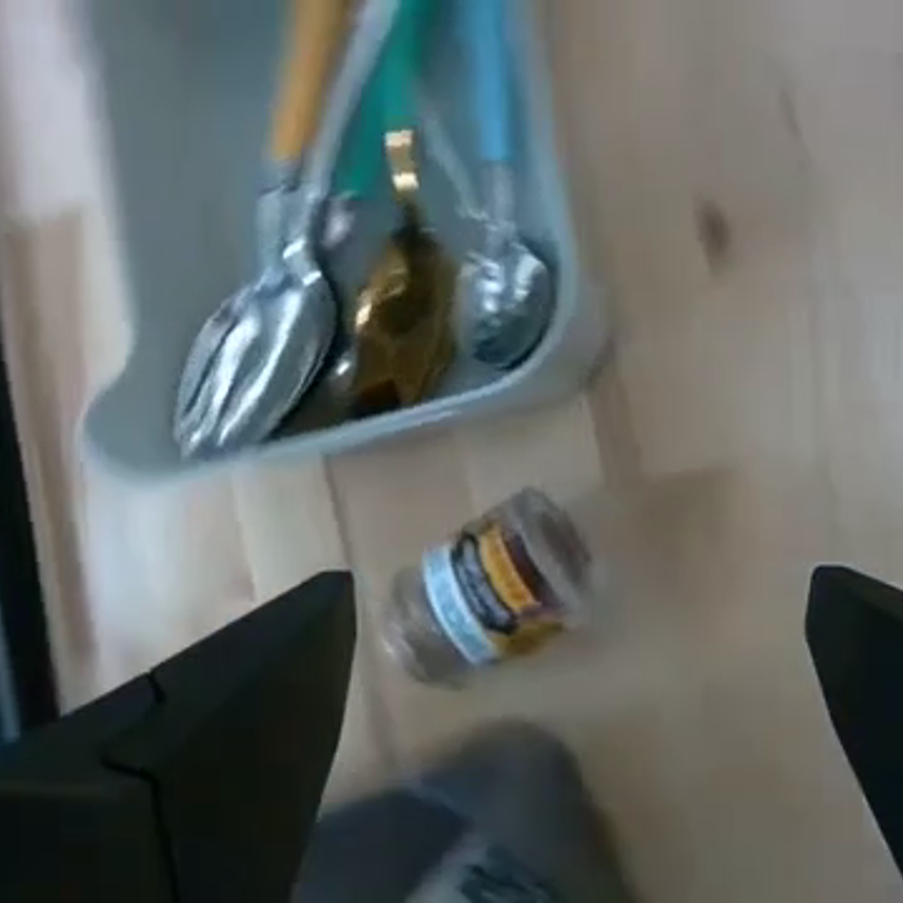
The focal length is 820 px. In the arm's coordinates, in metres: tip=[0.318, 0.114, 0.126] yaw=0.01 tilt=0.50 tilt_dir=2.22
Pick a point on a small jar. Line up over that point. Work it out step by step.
Small jar: pixel (490, 583)
Going straight down, the gripper lands at: (692, 544)
Offset right in the image ≈ -0.050 m
Offset up in the image ≈ -0.008 m
Image right, in the arm's axes = (cos(yaw), sin(yaw)) = (cos(0.01), sin(0.01)) = (1.000, 0.010)
Image up, in the arm's axes = (-sin(yaw), cos(yaw)) = (-0.010, 1.000)
Move = offset right × image right + offset up × image up = -0.050 × (1.000, 0.010) + (-0.008) × (-0.010, 1.000) = (-0.050, -0.009) m
Target = tip + move = (0.318, 0.114) + (-0.050, -0.009) = (0.268, 0.105) m
Length of the move = √((-0.050)² + (-0.009)²) = 0.051 m
Already lined up (within 0.02 m)? 0.051 ≥ 0.02, so no
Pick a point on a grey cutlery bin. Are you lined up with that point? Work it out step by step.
Grey cutlery bin: pixel (349, 252)
Going straight down, the gripper lands at: (692, 544)
Offset right in the image ≈ -0.100 m
Offset up in the image ≈ 0.091 m
Image right, in the arm's axes = (cos(yaw), sin(yaw)) = (cos(0.01), sin(0.01)) = (1.000, 0.010)
Image up, in the arm's axes = (-sin(yaw), cos(yaw)) = (-0.010, 1.000)
Move = offset right × image right + offset up × image up = -0.100 × (1.000, 0.010) + 0.091 × (-0.010, 1.000) = (-0.101, 0.090) m
Target = tip + move = (0.318, 0.114) + (-0.101, 0.090) = (0.217, 0.204) m
Length of the move = √((-0.101)² + 0.090²) = 0.135 m
Lined up (within 0.02 m)? 0.135 ≥ 0.02, so no
